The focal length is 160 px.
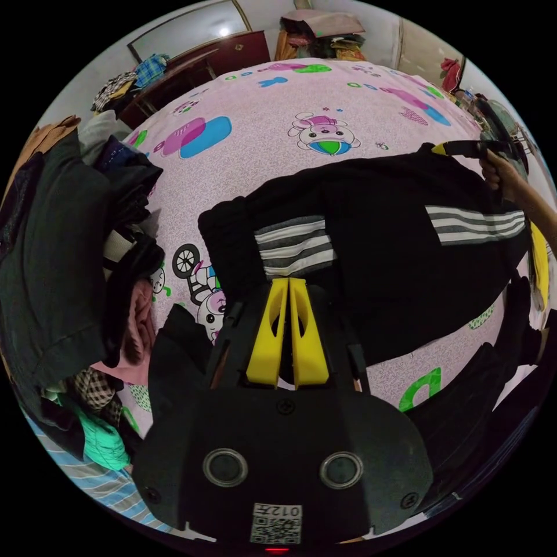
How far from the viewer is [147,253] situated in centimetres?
16.9

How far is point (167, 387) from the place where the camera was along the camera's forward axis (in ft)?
0.44

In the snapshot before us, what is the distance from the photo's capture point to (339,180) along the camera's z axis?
15.8 centimetres

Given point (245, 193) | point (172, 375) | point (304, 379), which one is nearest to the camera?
point (304, 379)

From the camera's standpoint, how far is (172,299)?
194 mm

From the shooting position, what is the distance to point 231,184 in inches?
7.58

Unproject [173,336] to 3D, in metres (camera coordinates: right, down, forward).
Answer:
(-0.127, 0.063, 0.163)

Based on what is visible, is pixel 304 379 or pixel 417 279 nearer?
pixel 304 379

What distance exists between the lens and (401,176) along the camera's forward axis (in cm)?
15.9

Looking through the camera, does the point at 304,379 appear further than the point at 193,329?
No

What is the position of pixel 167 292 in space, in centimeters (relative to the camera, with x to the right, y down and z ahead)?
(-15.7, 1.2, 19.6)

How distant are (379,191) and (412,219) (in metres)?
0.05

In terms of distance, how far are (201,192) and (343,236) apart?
20.1 centimetres

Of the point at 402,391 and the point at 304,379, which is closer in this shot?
the point at 304,379

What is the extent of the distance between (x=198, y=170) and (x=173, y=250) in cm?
13.4

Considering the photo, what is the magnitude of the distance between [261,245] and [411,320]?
0.19 meters

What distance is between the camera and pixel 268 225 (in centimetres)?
15.9

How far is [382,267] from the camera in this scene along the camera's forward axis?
157mm

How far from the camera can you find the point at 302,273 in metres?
0.17

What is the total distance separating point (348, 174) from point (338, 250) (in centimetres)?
9.4

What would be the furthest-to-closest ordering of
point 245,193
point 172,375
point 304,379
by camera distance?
point 245,193 > point 172,375 > point 304,379

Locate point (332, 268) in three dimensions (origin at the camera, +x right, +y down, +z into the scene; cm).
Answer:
(5.4, -1.5, 16.4)

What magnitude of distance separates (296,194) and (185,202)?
0.17m
